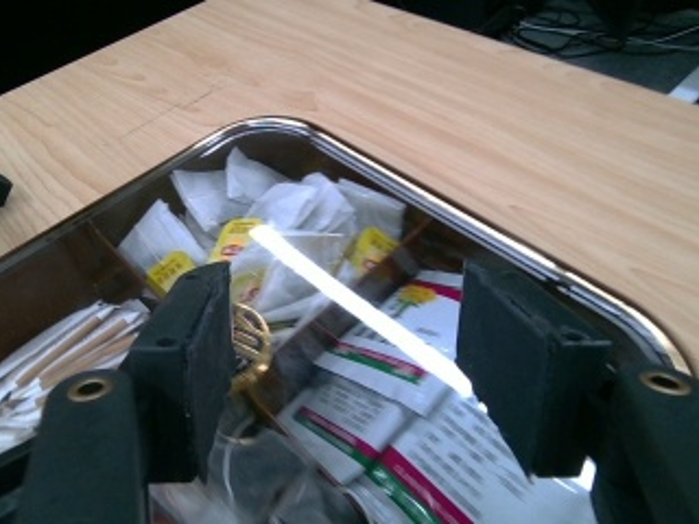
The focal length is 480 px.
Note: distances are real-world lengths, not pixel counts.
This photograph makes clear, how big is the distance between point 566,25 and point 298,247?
1929mm

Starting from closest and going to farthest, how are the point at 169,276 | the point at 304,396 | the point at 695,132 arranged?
1. the point at 304,396
2. the point at 169,276
3. the point at 695,132

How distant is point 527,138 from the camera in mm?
358

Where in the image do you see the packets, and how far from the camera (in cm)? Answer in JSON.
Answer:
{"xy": [413, 426], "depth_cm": 17.3}

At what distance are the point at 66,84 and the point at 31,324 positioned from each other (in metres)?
0.296

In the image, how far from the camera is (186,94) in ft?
1.326

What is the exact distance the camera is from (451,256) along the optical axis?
0.793ft

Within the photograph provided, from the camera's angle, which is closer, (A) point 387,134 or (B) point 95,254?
(B) point 95,254

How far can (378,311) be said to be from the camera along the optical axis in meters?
0.231

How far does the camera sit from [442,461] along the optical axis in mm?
166

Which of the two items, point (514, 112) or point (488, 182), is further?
point (514, 112)

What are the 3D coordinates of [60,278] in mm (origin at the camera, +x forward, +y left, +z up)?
(232, 149, -9)

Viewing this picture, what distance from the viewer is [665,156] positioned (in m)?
0.344

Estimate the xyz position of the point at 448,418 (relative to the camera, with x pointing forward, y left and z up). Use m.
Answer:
(0.173, -0.035, -0.056)

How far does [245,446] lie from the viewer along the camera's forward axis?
6.36 inches

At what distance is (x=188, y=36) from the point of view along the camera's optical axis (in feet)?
1.555

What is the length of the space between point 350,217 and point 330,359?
2.91 inches

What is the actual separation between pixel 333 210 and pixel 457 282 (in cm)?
7.0
